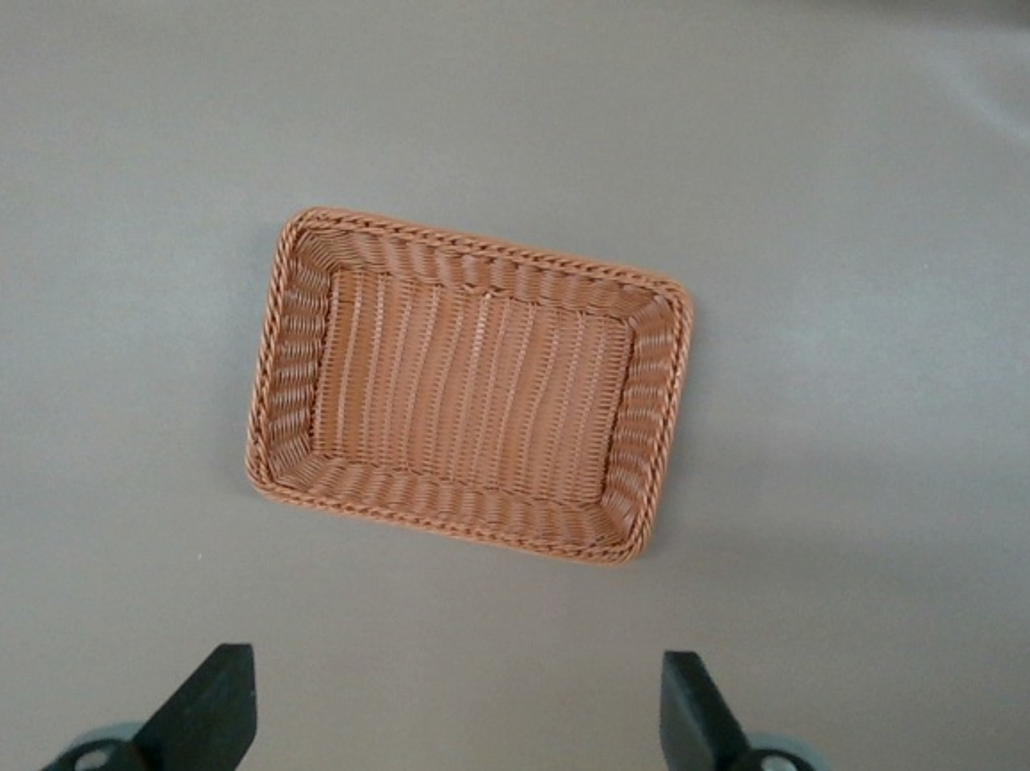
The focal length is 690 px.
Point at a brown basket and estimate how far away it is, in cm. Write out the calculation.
Pixel: (464, 385)
Opposite edges: (262, 345), (673, 428)
Apparent span = √((673 - 262)² + (428 - 345)²) = 419 px
Physical span ≈ 34.3 cm
Distance from the camera = focal length × physical span / apparent span = 690 × 34.3 / 419 = 56.5 cm
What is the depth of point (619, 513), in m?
0.602
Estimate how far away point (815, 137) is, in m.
0.608
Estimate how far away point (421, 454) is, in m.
0.630
